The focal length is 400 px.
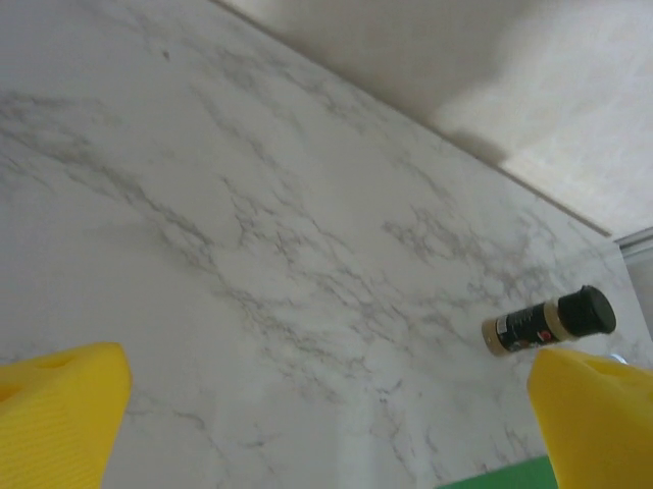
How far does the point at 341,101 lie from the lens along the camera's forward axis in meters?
0.412

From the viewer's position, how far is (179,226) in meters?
0.262

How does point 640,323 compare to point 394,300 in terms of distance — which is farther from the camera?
point 640,323

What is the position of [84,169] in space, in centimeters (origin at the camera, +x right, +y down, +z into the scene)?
(-14.7, -4.5, 24.2)

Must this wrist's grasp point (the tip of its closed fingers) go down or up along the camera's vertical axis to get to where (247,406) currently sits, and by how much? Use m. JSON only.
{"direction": "down", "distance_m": 0.070}

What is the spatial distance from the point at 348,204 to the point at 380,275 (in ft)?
0.228

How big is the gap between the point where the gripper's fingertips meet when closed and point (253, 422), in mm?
170

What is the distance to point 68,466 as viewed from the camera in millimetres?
74

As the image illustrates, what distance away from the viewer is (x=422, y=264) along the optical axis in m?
0.384

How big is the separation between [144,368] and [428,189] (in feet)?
1.082

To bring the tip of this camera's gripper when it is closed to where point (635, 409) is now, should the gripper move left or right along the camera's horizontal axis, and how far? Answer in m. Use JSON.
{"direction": "right", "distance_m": 0.049}

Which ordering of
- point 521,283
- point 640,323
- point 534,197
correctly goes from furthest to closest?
1. point 640,323
2. point 534,197
3. point 521,283

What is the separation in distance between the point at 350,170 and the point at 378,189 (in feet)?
0.112

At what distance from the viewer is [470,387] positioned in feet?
1.163

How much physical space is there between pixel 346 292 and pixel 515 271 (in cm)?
26.2

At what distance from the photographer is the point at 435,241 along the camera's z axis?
408mm

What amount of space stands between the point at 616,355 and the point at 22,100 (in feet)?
2.252

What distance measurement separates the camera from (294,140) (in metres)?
0.352

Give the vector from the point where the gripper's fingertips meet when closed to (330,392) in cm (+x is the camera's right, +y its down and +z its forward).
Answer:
(0.2, 7.4, 18.1)

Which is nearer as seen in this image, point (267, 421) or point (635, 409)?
point (635, 409)

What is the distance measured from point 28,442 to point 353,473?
24.1 centimetres

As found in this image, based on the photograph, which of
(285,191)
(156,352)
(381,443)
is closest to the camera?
(156,352)

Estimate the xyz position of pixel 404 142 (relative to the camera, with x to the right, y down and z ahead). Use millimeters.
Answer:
(89, -113, 449)

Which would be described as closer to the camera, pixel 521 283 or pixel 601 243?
pixel 521 283

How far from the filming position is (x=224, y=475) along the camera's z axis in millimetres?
220

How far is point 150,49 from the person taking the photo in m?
0.304

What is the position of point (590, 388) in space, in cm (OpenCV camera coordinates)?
(4.9, 2.7, 7.3)
